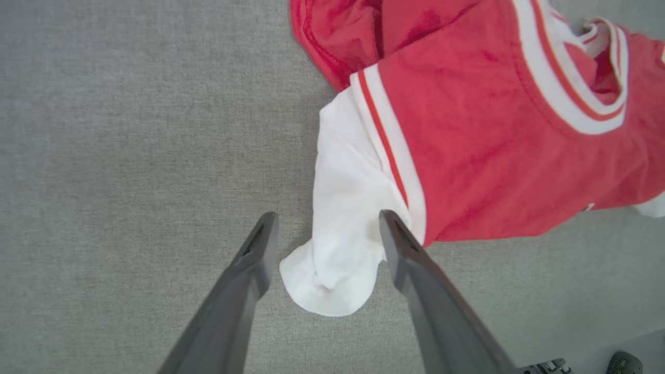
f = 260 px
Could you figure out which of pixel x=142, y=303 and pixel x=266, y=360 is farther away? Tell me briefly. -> Pixel x=266, y=360 lies farther out.
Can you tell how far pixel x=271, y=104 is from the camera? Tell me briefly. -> It's roughly 5.8 inches from the lens.
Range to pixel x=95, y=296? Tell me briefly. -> Roughly 5.6 inches from the viewpoint.
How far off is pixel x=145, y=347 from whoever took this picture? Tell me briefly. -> It's 6.0 inches away.
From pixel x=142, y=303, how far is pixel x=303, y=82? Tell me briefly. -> Around 6.5 inches.
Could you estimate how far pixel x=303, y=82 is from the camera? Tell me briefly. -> Maybe 5.8 inches.
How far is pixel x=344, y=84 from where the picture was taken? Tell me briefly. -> The depth is 5.8 inches.
